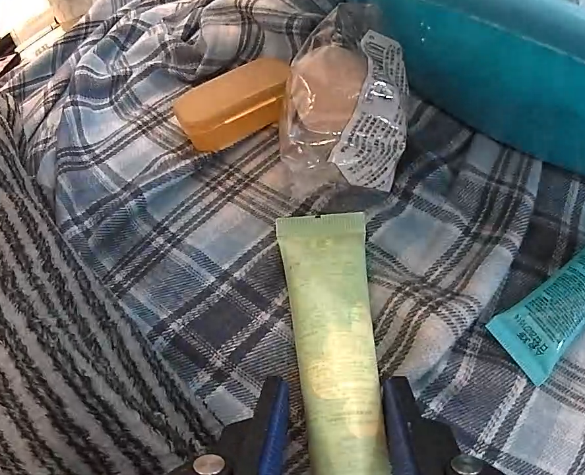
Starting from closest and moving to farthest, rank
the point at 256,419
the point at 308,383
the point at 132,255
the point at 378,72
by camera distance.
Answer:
the point at 256,419, the point at 308,383, the point at 378,72, the point at 132,255

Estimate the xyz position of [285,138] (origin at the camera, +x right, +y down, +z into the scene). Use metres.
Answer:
(-0.003, -0.042, 0.168)

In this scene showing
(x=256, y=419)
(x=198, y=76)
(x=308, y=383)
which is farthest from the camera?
(x=198, y=76)

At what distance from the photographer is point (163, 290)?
15.4 centimetres

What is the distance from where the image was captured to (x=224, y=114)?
18.0cm

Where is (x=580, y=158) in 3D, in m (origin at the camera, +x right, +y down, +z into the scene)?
(0.121, -0.038, 0.139)

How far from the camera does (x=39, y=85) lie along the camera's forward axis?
28.0 centimetres

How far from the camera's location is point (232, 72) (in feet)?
0.649

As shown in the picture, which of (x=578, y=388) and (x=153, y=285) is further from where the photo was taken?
(x=153, y=285)

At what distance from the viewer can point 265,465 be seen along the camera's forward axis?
75 millimetres

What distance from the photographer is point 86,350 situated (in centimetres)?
10.7

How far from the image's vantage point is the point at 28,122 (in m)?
0.240

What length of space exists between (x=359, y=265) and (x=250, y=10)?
170 millimetres

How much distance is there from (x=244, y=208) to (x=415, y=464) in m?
0.125

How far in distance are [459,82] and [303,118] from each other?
64 mm

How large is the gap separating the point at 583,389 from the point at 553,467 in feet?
0.102

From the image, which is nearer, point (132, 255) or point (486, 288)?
point (486, 288)

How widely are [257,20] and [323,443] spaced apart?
0.218 metres

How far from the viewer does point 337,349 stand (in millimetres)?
116

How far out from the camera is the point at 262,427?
0.290ft

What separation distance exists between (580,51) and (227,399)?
146 millimetres

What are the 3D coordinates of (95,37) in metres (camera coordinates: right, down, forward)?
(-0.166, -0.171, 0.281)

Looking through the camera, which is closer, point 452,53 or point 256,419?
point 256,419
